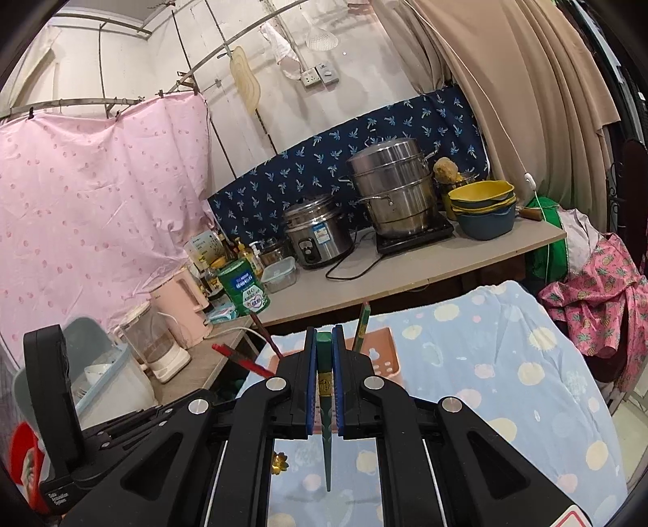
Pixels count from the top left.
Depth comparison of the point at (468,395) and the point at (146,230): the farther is the point at (146,230).
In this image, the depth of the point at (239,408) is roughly 6.5 centimetres.
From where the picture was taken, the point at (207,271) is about 106.0 centimetres away.
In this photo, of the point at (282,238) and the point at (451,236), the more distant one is the point at (282,238).
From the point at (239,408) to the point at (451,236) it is 88.4 centimetres.
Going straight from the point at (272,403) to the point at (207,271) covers 111.9 centimetres.
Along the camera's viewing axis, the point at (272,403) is 7.2 centimetres out.
